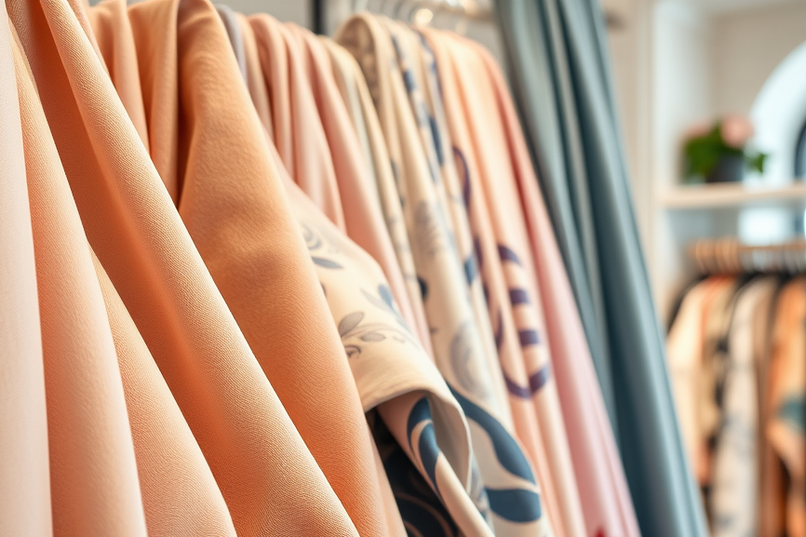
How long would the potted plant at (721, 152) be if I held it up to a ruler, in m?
~0.26 m
